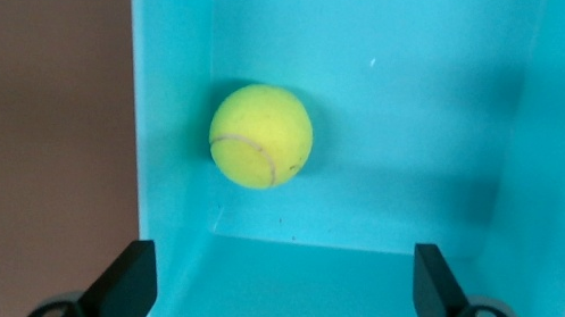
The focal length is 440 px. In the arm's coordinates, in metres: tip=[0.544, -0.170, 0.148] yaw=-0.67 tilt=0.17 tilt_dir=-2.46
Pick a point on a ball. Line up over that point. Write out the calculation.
Ball: at (260, 134)
Spot straight below the gripper: (303, 148)
Offset right in the picture ~ -0.023 m
Offset up in the picture ~ 0.013 m
Picture right, in the arm's axes = (cos(yaw), sin(yaw)) = (cos(-0.67), sin(-0.67)) = (0.784, -0.621)
Picture up, in the arm's axes = (-sin(yaw), cos(yaw)) = (0.621, 0.784)
Move = offset right * picture right + offset up * picture up = -0.023 * (0.784, -0.621) + 0.013 * (0.621, 0.784) = (-0.010, 0.024) m
Goal = tip + move = (0.544, -0.170) + (-0.010, 0.024) = (0.534, -0.146) m
Distance to move = sqrt((-0.010)**2 + 0.024**2) = 0.026 m
Lined up before moving (within 0.02 m)? 0.026 >= 0.02, so no
